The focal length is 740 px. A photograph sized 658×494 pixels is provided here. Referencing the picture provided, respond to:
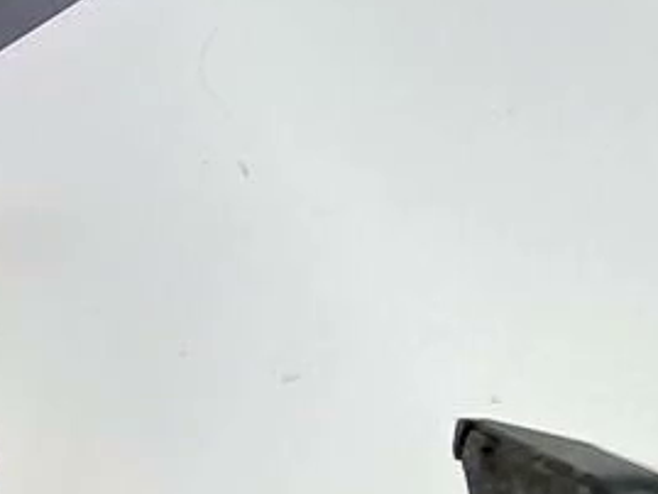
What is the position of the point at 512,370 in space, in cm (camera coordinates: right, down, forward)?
(4.0, 2.8, 16.7)

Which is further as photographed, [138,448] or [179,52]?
[179,52]

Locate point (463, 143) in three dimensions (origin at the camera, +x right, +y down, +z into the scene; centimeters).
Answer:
(3.7, -2.8, 22.1)

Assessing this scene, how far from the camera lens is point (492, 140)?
218mm

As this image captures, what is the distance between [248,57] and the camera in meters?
0.299

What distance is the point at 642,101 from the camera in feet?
0.684

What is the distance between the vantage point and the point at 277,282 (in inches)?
8.21

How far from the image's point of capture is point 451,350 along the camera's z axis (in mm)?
173

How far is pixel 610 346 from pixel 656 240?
0.097ft

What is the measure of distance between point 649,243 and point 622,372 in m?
0.033

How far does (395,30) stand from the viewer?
0.894ft

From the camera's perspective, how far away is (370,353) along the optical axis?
0.179 m

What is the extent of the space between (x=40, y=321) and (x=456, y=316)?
0.141 meters

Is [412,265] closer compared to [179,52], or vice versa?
[412,265]

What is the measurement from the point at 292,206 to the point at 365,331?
2.29 inches

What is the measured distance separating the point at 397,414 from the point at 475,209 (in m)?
0.064

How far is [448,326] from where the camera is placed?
0.584ft

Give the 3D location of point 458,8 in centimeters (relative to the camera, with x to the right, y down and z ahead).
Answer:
(4.1, -7.6, 26.6)

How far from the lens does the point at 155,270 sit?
0.781 feet

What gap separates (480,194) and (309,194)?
0.051 m
